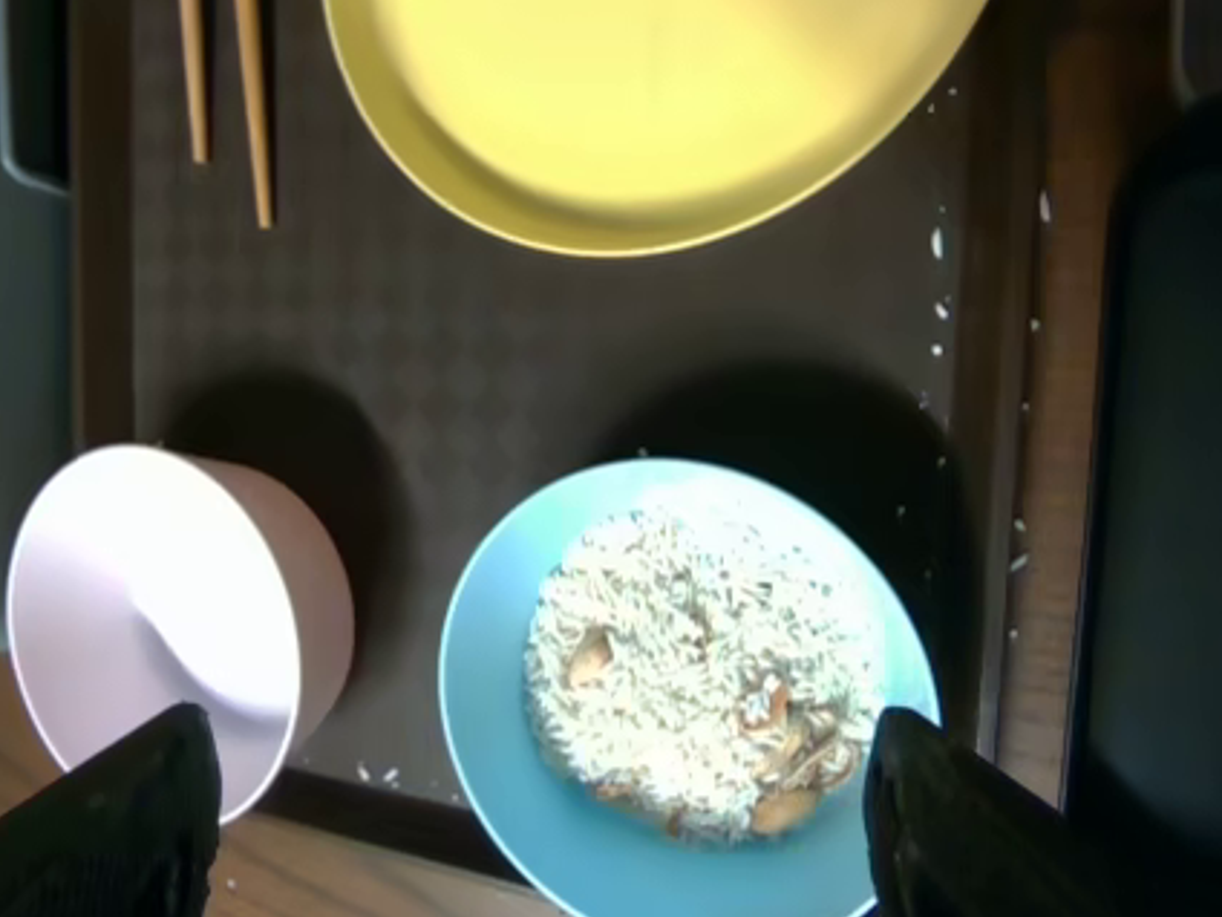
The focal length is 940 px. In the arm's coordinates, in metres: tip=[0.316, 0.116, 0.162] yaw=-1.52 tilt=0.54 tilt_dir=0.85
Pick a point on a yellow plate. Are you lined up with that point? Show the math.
Yellow plate: at (626, 85)
Going straight down, the gripper lands at: (773, 552)
Error right in the picture ~ -0.044 m
Error up in the picture ~ 0.123 m
Picture right, in the arm's axes = (cos(yaw), sin(yaw)) = (cos(-1.52), sin(-1.52)) = (0.051, -0.999)
Picture up, in the arm's axes = (-sin(yaw), cos(yaw)) = (0.999, 0.051)
Move = error right * picture right + error up * picture up = -0.044 * (0.051, -0.999) + 0.123 * (0.999, 0.051) = (0.121, 0.050) m
Target = tip + move = (0.316, 0.116) + (0.121, 0.050) = (0.437, 0.166) m
Distance to move = sqrt(0.121**2 + 0.050**2) = 0.131 m
Lined up (within 0.02 m)? 0.131 >= 0.02, so no
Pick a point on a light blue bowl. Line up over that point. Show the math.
Light blue bowl: at (747, 901)
Going straight down, the gripper lands at: (773, 552)
Error right in the picture ~ -0.003 m
Error up in the picture ~ -0.089 m
Picture right, in the arm's axes = (cos(yaw), sin(yaw)) = (cos(-1.52), sin(-1.52)) = (0.051, -0.999)
Picture up, in the arm's axes = (-sin(yaw), cos(yaw)) = (0.999, 0.051)
Move = error right * picture right + error up * picture up = -0.003 * (0.051, -0.999) + (-0.089) * (0.999, 0.051) = (-0.089, -0.002) m
Target = tip + move = (0.316, 0.116) + (-0.089, -0.002) = (0.227, 0.114) m
Distance to move = sqrt((-0.089)**2 + (-0.002)**2) = 0.089 m
Already lined up (within 0.02 m)? 0.089 >= 0.02, so no
